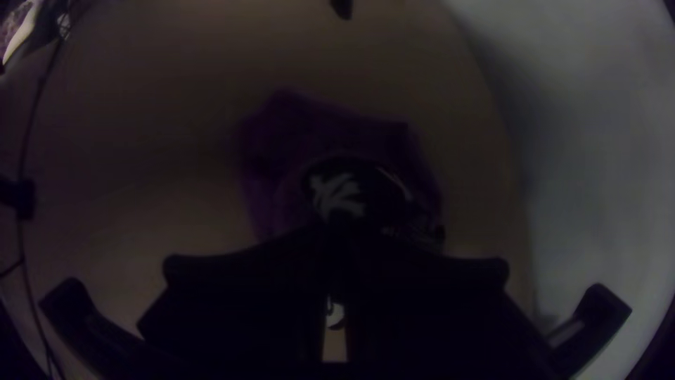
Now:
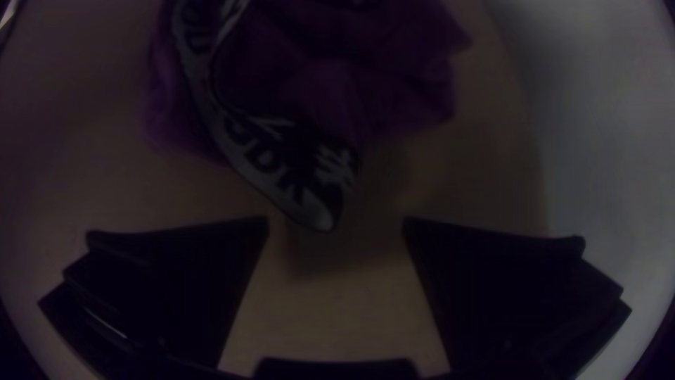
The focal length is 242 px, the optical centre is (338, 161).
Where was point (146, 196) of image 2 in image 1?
[232, 239]
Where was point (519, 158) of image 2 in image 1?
[500, 200]
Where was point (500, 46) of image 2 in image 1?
[489, 100]
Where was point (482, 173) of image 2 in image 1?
[464, 216]
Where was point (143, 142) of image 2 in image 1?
[228, 203]
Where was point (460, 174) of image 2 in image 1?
[445, 219]
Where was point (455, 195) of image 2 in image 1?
[441, 234]
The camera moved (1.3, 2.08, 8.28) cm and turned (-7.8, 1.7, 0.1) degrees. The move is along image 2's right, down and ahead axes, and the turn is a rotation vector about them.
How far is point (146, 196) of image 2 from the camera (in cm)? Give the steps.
Match in image 1: (232, 239)
Lens distortion: too large to triangulate
Depth by eye ≈ 10.2 cm
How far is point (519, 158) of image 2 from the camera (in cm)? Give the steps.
Match in image 1: (500, 200)
Lens distortion: too large to triangulate
Depth by eye ≈ 25.5 cm
